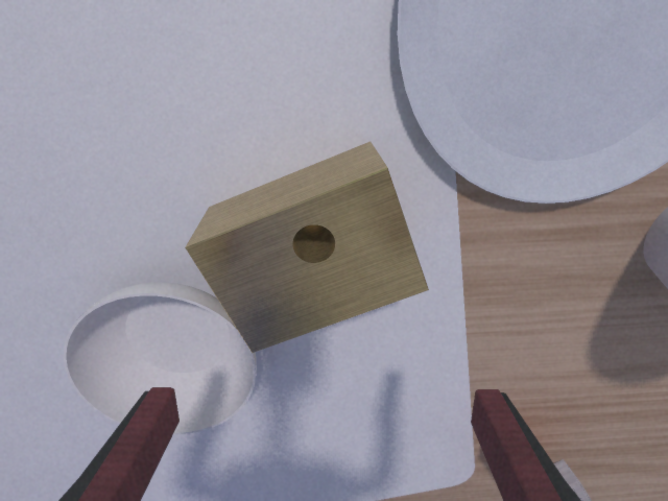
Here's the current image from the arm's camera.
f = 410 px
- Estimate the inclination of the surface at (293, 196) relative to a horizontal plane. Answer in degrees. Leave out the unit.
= 90
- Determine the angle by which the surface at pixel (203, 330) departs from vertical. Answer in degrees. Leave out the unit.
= 90
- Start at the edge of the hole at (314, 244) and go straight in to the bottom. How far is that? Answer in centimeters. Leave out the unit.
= 2.4
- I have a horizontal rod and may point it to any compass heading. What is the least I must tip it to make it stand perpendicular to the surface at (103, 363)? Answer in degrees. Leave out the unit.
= 36
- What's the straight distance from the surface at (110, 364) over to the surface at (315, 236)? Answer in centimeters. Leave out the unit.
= 12.7
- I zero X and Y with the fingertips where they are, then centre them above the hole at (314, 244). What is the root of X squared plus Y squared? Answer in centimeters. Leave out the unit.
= 2.7
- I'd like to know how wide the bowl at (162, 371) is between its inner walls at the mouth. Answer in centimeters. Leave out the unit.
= 8.2
